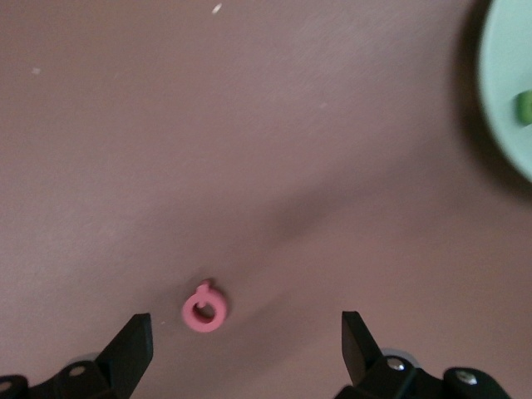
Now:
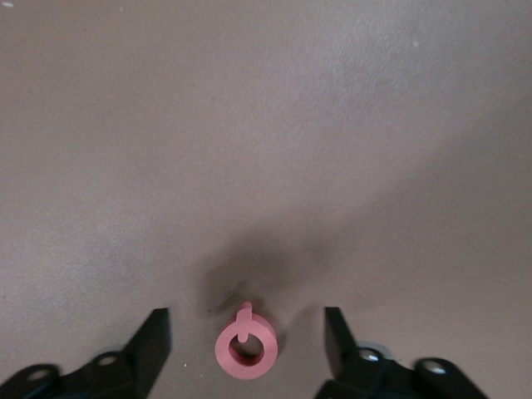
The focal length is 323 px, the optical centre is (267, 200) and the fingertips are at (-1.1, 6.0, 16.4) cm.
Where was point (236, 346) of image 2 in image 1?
[197, 310]
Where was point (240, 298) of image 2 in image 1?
[200, 278]
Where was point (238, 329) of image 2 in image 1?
[198, 299]
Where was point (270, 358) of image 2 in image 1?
[221, 317]
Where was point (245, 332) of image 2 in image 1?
[203, 300]
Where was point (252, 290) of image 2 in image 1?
[208, 272]
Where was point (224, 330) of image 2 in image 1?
[188, 299]
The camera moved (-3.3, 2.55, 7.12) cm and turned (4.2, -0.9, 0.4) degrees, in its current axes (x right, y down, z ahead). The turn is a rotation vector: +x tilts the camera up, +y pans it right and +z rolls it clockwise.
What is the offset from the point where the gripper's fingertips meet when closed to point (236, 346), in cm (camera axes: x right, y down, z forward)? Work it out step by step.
Match in image 1: (197, 310)
Lens distortion: small
With the camera's turn undone = (197, 310) rotated by (-4.2, 0.9, -0.4) degrees = (201, 337)
Disparity in x = 201 - 236 = -35 px
Pixels from centre = 201 - 267 = -66 px
Depth = (focal length * move right - pixels from centre * move ahead) / disparity = (323 * (-3.3) - (-66) * 7.12) / (-35) = (-1065.9 - (-469.92)) / (-35) = -595.98 / (-35) = 17.0 cm
Right of the camera = (x - centre x) * depth / focal length = (236 - 267) * 17.0 / 323 = -1.6 cm
Down from the camera = (y - centre y) * depth / focal length = (346 - 200) * 17.0 / 323 = 7.7 cm
From the fingertips = (right, down, depth) - fingertips = (-1.6, 7.7, 17.0) - (-1.1, 6.0, 16.4) = (-0.5, 1.7, 0.6) cm
Between the fingers? no
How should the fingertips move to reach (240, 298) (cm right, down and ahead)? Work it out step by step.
Match in image 1: (200, 278)
Lens distortion: small
With the camera's turn undone = (200, 278) rotated by (-4.2, 0.9, -0.4) degrees = (205, 304)
Disparity in x = 205 - 240 = -35 px
Pixels from centre = 205 - 267 = -62 px
Depth = (focal length * move right - pixels from centre * move ahead) / disparity = (323 * (-3.3) - (-62) * 7.12) / (-35) = (-1065.9 - (-441.44)) / (-35) = -624.46 / (-35) = 17.8 cm
Right of the camera = (x - centre x) * depth / focal length = (240 - 267) * 17.8 / 323 = -1.5 cm
Down from the camera = (y - centre y) * depth / focal length = (298 - 200) * 17.8 / 323 = 5.4 cm
From the fingertips = (right, down, depth) - fingertips = (-1.5, 5.4, 17.8) - (-1.1, 6.0, 16.4) = (-0.4, -0.6, 1.4) cm
Between the fingers? no
